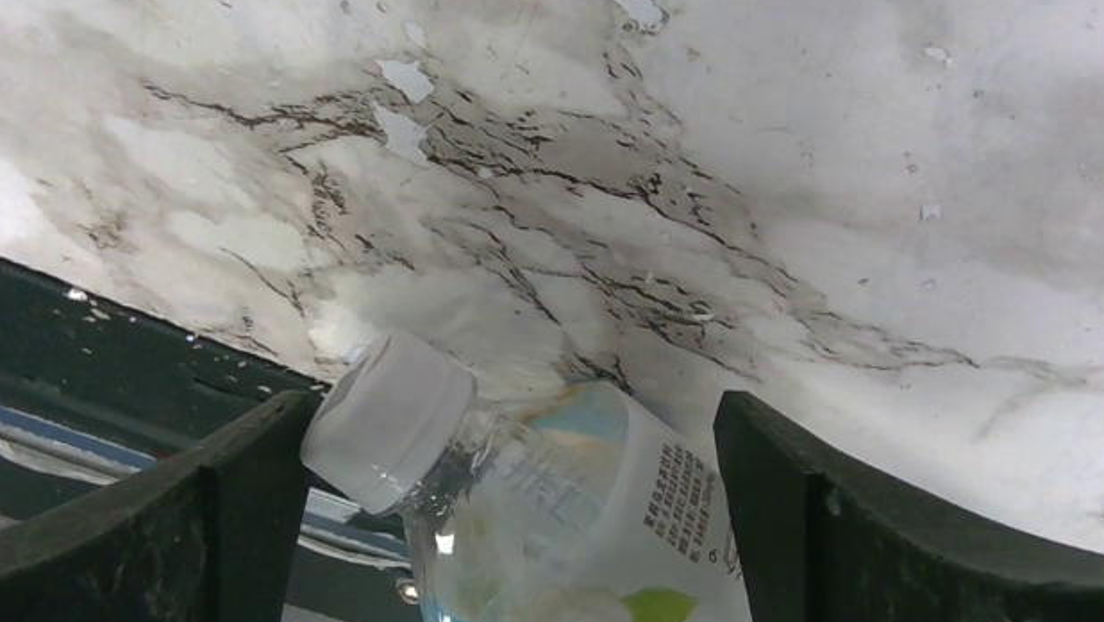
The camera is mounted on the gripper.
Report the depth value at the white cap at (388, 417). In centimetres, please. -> 12.8 cm.
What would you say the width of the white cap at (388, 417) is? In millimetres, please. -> 28 mm.
